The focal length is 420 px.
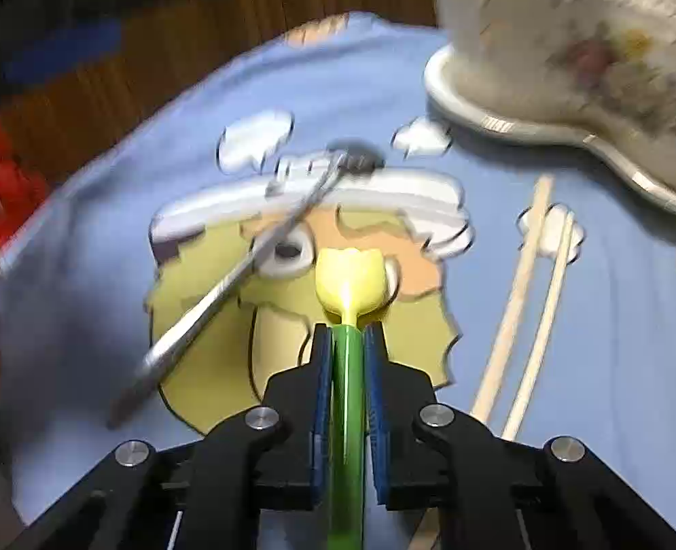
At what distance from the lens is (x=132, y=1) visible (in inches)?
2.92

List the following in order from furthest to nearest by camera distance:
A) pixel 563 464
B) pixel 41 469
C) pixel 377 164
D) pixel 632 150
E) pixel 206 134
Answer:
1. pixel 206 134
2. pixel 377 164
3. pixel 632 150
4. pixel 41 469
5. pixel 563 464

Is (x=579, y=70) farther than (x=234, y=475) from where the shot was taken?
Yes

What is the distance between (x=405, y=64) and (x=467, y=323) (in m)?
0.175

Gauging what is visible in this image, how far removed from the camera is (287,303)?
0.504ft

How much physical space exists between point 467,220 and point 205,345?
0.115 meters

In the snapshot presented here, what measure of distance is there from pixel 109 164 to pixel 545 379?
0.240 meters

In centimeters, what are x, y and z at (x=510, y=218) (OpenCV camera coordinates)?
(7.3, -2.3, 16.5)

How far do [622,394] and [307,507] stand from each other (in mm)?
111

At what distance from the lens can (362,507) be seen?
9.9cm

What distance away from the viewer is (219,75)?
0.251m

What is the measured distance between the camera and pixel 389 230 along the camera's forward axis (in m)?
0.169

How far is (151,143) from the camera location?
0.219 meters

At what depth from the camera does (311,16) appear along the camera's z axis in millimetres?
701

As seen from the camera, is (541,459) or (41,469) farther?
(41,469)

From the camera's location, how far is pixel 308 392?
9.3 centimetres

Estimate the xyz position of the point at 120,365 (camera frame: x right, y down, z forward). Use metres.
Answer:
(-0.083, 0.036, 0.143)

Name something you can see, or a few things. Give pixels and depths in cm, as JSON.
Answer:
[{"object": "blue cartoon cloth", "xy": [655, 334], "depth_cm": 12.3}, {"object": "ceramic utensil holder", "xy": [588, 15], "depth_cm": 10.9}, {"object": "green-handled tulip utensil", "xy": [348, 402], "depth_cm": 11.3}]
